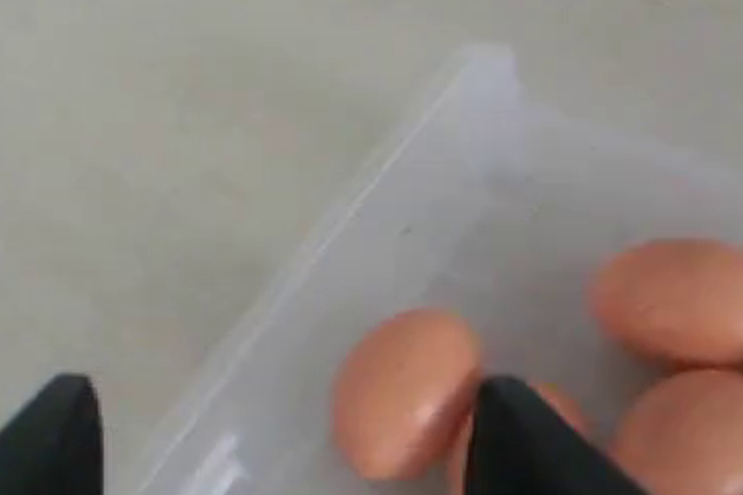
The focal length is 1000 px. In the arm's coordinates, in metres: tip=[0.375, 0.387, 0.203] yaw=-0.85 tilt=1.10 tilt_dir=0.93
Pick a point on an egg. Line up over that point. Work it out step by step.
Egg: pixel (689, 302)
Spot straight below the gripper: below the picture
Offset right in the picture: about 0.060 m
Offset up in the picture: about 0.109 m
Picture right, in the arm's axes = (cos(yaw), sin(yaw)) = (cos(-0.85), sin(-0.85)) = (0.660, -0.751)
Picture up, in the arm's axes = (-sin(yaw), cos(yaw)) = (0.751, 0.660)
Move = offset right * picture right + offset up * picture up = 0.060 * (0.660, -0.751) + 0.109 * (0.751, 0.660) = (0.121, 0.027) m
New position = tip + move = (0.375, 0.387) + (0.121, 0.027) = (0.496, 0.414) m
Length of the move = sqrt(0.121^2 + 0.027^2) = 0.124 m
Lined up already (within 0.02 m)? 0.124 >= 0.02, so no
